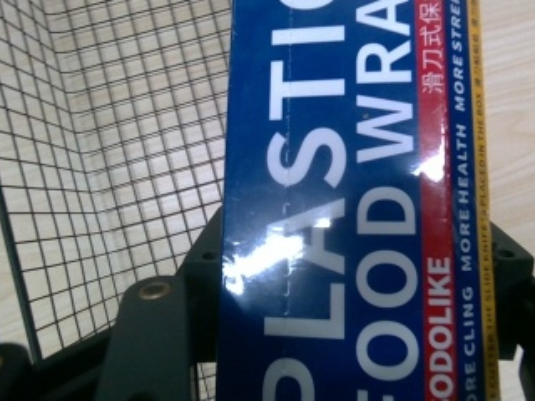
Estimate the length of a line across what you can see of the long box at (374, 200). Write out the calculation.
True span ≈ 5.1 cm
Opposite edges: (224, 200), (487, 200)
Apparent span = 487 - 224 = 263 px
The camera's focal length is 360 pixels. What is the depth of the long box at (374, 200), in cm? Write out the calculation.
Distance from the camera = focal length × true span / apparent span = 360 × 5.1 / 263 = 7.0 cm
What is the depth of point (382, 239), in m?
0.067
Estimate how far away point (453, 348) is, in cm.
6.4
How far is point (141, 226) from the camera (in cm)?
22.7
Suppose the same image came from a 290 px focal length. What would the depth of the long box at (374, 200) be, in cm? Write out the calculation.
Distance from the camera = focal length × true span / apparent span = 290 × 5.1 / 263 = 5.6 cm
